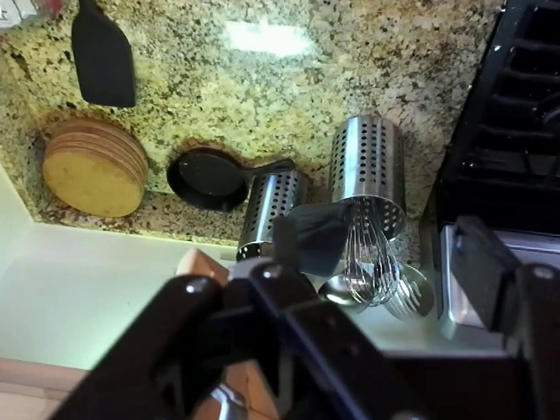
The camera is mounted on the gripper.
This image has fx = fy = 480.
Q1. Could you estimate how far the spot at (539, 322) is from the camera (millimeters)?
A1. Roughly 96mm from the viewpoint.

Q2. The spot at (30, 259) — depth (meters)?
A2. 0.960m from the camera.

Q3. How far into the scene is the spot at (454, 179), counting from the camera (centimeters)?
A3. Maybe 89.1cm.

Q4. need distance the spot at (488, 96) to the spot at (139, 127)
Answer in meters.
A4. I get 0.622m.

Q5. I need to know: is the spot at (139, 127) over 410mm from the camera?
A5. Yes.

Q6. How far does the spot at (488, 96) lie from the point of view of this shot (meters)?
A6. That's 0.740m.

